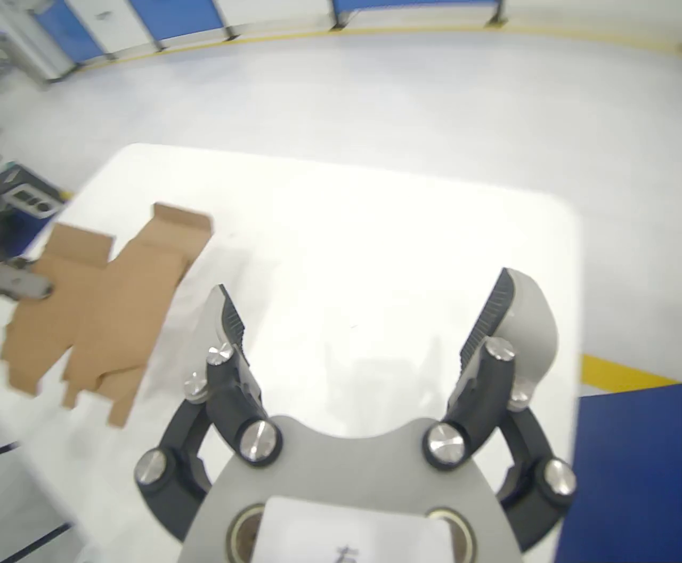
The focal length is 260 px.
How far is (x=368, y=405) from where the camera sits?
0.258 metres

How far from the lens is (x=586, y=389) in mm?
783

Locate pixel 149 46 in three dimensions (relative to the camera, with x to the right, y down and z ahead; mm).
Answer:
(-2841, -3114, 3222)

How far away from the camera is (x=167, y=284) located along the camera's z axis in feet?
0.823

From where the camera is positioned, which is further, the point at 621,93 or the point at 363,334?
the point at 621,93

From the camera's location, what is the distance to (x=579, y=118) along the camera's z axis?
133.1 cm

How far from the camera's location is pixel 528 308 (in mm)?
80

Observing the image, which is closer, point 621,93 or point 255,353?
point 255,353

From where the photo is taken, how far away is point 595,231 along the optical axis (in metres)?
1.025

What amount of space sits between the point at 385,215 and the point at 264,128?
186.0 centimetres

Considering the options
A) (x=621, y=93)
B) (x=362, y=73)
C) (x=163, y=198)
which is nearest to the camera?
(x=163, y=198)

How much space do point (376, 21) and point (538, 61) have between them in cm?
159.9

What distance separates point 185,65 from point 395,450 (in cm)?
422.6

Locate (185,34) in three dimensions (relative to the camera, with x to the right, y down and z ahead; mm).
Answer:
(-2158, -3029, 3024)

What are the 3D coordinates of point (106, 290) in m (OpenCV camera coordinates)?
(-0.248, 0.023, 0.239)

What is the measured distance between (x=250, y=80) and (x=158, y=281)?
9.055 ft

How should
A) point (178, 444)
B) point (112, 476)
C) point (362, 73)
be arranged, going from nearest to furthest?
point (178, 444) < point (112, 476) < point (362, 73)

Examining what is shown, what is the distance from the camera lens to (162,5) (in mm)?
2739

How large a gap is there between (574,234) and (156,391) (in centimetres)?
55.7

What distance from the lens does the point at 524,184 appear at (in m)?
1.192

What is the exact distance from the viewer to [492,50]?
180.3cm

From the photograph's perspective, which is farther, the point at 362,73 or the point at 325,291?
the point at 362,73

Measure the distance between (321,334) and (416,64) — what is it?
231.7 centimetres
